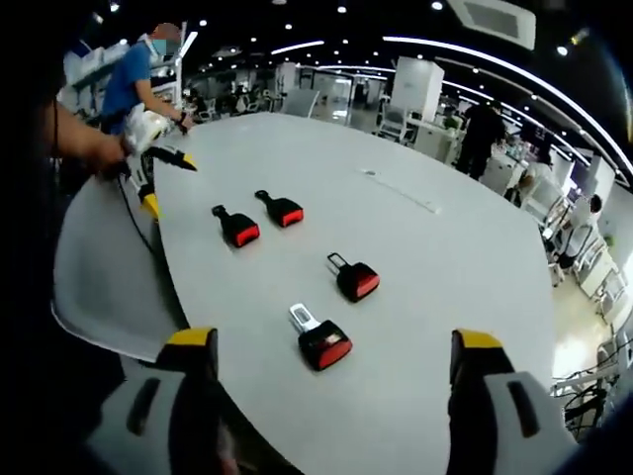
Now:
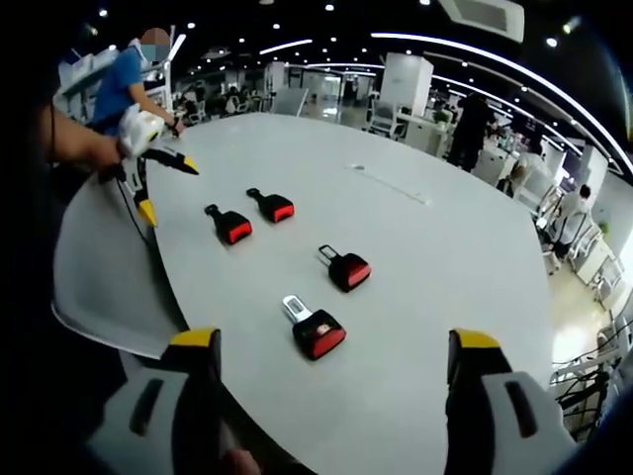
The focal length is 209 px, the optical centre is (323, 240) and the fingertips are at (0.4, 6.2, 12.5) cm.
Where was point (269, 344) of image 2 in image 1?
[274, 353]
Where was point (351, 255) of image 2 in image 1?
[360, 265]
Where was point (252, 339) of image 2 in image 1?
[257, 347]
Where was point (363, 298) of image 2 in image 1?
[371, 309]
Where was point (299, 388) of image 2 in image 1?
[303, 397]
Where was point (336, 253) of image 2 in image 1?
[345, 262]
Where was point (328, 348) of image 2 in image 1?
[334, 360]
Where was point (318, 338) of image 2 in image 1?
[325, 350]
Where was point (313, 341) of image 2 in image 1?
[319, 352]
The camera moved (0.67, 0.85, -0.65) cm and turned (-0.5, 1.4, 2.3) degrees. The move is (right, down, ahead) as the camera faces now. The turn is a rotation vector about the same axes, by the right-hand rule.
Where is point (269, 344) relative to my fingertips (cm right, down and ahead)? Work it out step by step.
Match in image 1: (274, 353)
Lens distortion: too large to triangulate
Depth by eye ≈ 22.4 cm
Right of the camera ≈ -6.5 cm
Down from the camera ≈ 12.6 cm
From the fingertips = (right, down, depth) − fingertips = (-6.5, 12.6, 22.4) − (0.4, 6.2, 12.5) = (-6.9, 6.4, 9.9) cm
Would closing now pinch that exact spot? no
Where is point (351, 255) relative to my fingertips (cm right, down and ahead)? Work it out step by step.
Match in image 1: (360, 265)
Lens distortion: small
With the camera's turn undone = (360, 265) rotated by (0.5, -1.4, -2.3) degrees = (356, 262)
Shift in y = 262 − 255 = 7 px, too small to triangulate
Depth by eye ≈ 31.1 cm
Right of the camera = (x − centre x) × depth / focal length = (351 − 323) × 31.1 / 209 = 4.2 cm
Down from the camera = (y − centre y) × depth / focal length = (255 − 240) × 31.1 / 209 = 2.2 cm
From the fingertips = (right, down, depth) − fingertips = (4.2, 2.2, 31.1) − (0.4, 6.2, 12.5) = (3.8, -4.0, 18.6) cm
Would closing now pinch that exact spot? no
